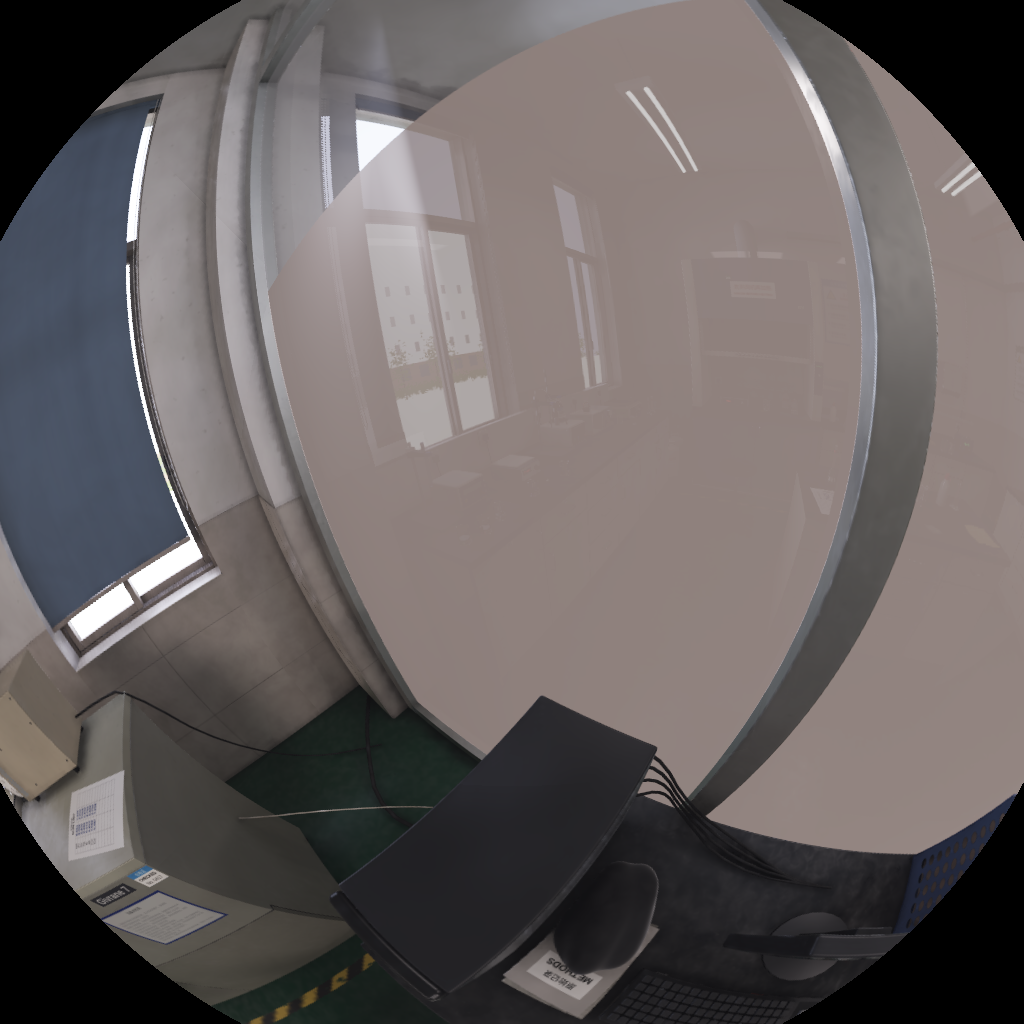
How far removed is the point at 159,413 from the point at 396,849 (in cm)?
151.0

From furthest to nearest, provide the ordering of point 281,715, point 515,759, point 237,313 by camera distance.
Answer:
point 281,715, point 237,313, point 515,759

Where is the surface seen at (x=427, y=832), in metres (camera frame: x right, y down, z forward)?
(-0.087, 0.330, 0.244)

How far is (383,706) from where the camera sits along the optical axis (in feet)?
4.780

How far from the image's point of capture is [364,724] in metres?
1.470

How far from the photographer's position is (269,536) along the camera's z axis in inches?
49.50

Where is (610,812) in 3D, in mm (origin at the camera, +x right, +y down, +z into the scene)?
(98, 298, 246)

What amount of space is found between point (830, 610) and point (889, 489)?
0.381 ft

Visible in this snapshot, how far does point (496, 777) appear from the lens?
303mm

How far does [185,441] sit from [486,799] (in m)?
1.491

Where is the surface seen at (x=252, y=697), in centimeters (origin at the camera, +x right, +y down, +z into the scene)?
(-127.3, 91.0, 120.7)

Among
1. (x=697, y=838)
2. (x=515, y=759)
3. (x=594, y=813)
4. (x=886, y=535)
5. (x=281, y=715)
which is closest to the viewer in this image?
(x=886, y=535)

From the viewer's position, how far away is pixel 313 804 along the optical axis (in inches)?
40.17

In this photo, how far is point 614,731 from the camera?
1.095ft

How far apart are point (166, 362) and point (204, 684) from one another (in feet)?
4.515

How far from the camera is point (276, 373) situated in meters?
0.823

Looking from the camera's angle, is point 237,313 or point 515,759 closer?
point 515,759

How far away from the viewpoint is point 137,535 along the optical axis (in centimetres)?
79.2

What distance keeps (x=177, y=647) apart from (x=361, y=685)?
1.021 metres

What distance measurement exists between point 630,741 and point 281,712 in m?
1.856

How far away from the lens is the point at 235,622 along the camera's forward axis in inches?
45.25

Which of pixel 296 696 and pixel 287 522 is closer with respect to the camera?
pixel 287 522

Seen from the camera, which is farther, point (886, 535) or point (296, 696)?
point (296, 696)
